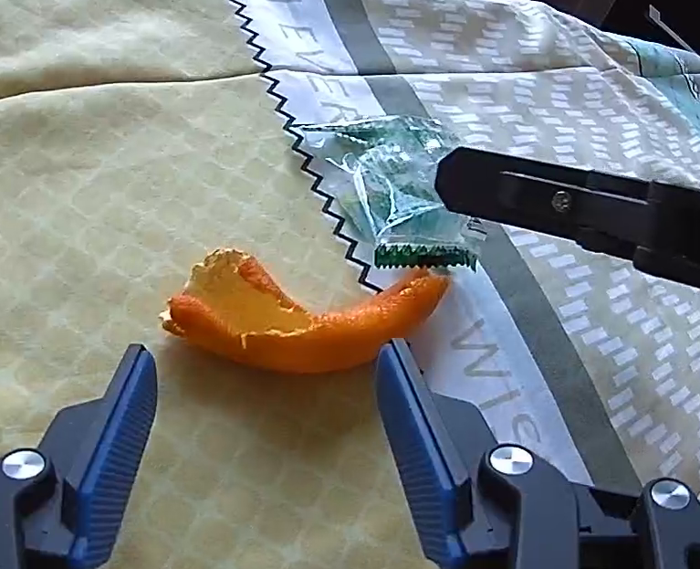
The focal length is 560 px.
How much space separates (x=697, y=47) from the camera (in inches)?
45.54

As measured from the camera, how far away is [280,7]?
0.244m

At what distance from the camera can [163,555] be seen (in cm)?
11.6

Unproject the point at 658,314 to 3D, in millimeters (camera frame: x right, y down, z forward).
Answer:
(144, 18, 234)

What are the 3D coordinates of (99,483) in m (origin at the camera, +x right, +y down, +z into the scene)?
(-0.038, 0.032, 0.078)

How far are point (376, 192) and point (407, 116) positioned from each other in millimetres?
70

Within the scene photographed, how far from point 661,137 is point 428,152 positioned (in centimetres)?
24.1

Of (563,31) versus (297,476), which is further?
(563,31)

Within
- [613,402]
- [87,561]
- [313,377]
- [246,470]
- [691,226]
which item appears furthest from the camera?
[613,402]

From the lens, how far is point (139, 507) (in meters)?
0.120

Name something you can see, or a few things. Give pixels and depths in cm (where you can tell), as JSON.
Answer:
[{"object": "orange peel", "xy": [301, 319], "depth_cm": 14.9}, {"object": "clear green-edged plastic wrapper", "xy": [387, 192]}]

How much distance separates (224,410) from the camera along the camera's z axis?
0.467ft

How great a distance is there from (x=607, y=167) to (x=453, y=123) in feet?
0.335

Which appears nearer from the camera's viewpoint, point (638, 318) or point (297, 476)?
point (297, 476)

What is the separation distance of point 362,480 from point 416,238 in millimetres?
75

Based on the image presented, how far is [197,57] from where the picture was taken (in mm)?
210

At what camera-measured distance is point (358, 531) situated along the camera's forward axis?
13.8 centimetres

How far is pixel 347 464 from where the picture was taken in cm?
14.7
